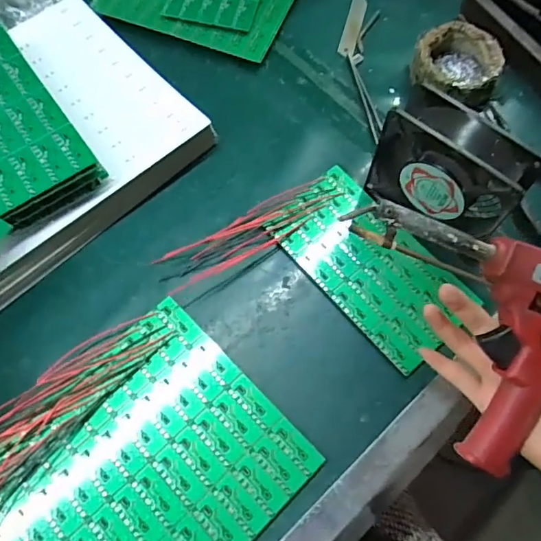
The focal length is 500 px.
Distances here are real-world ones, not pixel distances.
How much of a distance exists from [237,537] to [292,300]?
0.636 feet

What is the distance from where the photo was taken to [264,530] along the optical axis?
37.1cm

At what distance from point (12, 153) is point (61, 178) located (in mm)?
49

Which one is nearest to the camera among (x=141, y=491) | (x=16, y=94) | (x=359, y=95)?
(x=141, y=491)

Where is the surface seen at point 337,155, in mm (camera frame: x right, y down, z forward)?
(69, -118, 512)

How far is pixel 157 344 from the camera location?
1.399 feet

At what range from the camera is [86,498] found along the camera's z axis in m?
0.380

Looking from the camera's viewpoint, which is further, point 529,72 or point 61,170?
point 529,72

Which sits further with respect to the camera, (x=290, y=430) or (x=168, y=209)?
(x=168, y=209)

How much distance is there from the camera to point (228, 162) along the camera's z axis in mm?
506

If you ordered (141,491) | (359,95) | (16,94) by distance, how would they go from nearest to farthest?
(141,491), (16,94), (359,95)

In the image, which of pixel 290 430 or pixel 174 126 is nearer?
pixel 290 430

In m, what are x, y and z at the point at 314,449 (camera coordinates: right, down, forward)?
(0.035, 0.141, 0.393)

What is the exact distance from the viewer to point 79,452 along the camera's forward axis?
394 mm

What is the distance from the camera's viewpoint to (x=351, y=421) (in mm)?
406

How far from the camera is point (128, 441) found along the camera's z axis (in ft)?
1.303

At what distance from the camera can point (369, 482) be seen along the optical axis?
37.8cm

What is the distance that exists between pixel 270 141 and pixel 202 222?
115mm

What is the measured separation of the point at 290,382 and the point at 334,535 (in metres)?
0.119

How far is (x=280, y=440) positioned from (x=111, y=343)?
0.540 ft

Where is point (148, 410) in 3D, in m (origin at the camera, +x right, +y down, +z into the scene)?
(-0.100, 0.114, 0.407)

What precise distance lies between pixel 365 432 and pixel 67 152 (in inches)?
13.28

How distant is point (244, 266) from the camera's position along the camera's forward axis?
0.459 meters
